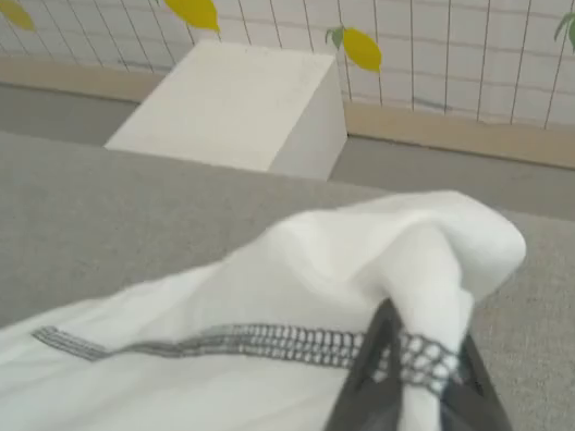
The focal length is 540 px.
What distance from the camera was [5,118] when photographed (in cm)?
107.9

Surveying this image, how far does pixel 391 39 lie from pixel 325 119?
142 millimetres

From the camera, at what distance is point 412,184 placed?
806mm

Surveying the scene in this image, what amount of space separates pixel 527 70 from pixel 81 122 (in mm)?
756

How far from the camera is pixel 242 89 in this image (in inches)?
30.33

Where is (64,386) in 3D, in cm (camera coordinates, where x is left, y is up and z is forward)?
(7.5, -6.0, 19.7)

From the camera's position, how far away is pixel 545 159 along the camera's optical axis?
75.8cm

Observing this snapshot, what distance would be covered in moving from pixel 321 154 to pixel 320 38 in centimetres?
16.0

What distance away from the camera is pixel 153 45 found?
0.922 meters

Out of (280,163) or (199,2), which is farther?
(199,2)

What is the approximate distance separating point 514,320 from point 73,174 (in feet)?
0.839

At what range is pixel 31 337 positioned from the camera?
22.9 cm

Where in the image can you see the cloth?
(418,274)

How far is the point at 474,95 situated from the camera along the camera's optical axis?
0.736 m

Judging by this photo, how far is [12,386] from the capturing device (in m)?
0.209

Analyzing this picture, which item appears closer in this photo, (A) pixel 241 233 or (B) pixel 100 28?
(A) pixel 241 233

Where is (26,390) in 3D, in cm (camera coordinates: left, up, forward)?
(8.9, -6.1, 20.0)

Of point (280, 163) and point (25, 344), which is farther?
point (280, 163)
